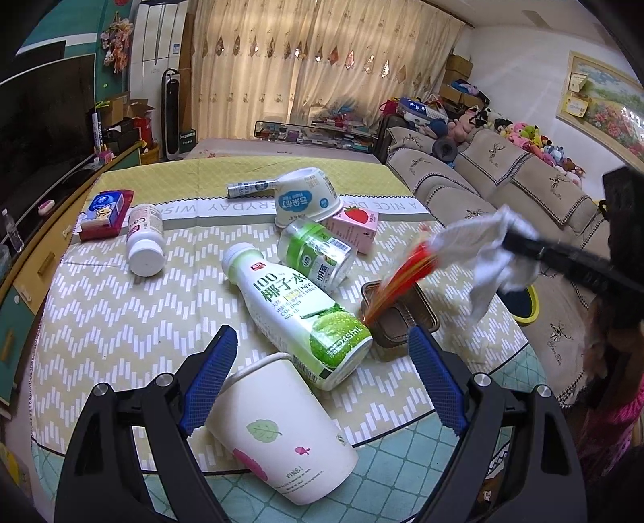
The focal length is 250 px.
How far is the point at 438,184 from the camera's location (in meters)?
1.42

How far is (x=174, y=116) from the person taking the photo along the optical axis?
1698mm

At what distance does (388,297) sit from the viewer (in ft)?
0.65

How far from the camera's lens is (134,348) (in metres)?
0.16

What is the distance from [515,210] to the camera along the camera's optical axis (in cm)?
126.3

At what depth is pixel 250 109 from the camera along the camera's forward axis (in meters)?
2.26

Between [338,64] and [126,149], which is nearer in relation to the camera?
[126,149]

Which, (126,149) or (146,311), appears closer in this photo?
(146,311)

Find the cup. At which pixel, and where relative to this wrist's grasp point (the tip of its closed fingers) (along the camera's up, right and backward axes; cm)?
(277, 427), offset (-4.8, -2.1, 2.5)

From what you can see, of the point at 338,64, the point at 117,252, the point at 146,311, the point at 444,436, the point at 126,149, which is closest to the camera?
the point at 444,436

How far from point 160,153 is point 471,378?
263.4cm

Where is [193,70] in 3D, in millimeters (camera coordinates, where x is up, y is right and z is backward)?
(2088, -1347, -1770)

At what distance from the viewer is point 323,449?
0.345 feet

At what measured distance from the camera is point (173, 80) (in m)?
1.42

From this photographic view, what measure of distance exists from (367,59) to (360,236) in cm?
281.0

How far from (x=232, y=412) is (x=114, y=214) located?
0.32 meters

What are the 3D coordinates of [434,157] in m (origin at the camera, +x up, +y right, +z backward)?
(0.928, 0.984, -1.821)

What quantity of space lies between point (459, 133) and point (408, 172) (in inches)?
34.51
